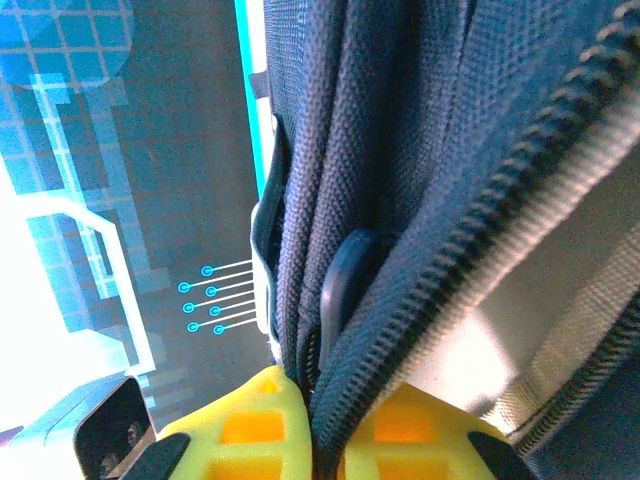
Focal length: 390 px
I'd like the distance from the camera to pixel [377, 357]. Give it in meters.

0.06 m

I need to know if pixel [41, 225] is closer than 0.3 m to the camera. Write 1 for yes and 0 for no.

0

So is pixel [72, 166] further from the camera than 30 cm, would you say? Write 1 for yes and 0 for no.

1

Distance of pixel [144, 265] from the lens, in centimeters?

55 cm

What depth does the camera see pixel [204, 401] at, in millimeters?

677 mm

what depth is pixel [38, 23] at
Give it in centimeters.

42 cm

